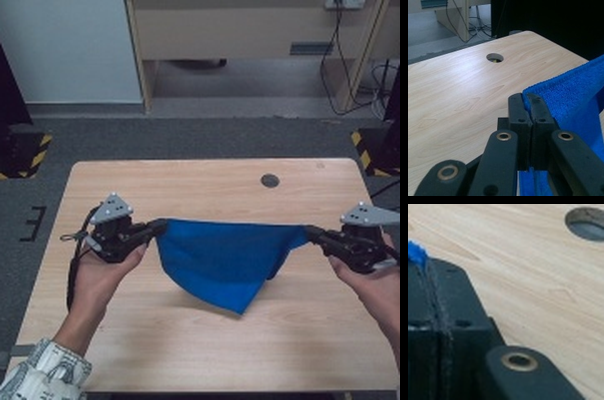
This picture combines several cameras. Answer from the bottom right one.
Seen from the camera, the point at x=601, y=263 lies at a depth of 398 mm.
Judging by eye, the point at x=410, y=230 is 390 mm from the camera.
In the real scene, the point at x=601, y=263 and the point at x=410, y=278 are separated by 314 mm, point to point.
The camera sees the point at x=500, y=373 at a depth of 70 mm.
Seen from the camera, of the point at x=564, y=393 and the point at x=569, y=255 the further one is the point at x=569, y=255.
Between the point at x=410, y=278 and the point at x=568, y=238, the lens is nearest to the point at x=410, y=278.
Measured in 3D, the distance from the point at x=500, y=373 to the point at x=564, y=393 is 10 mm.
Going straight from the point at x=568, y=238 to the point at x=410, y=230 covers 144 mm.
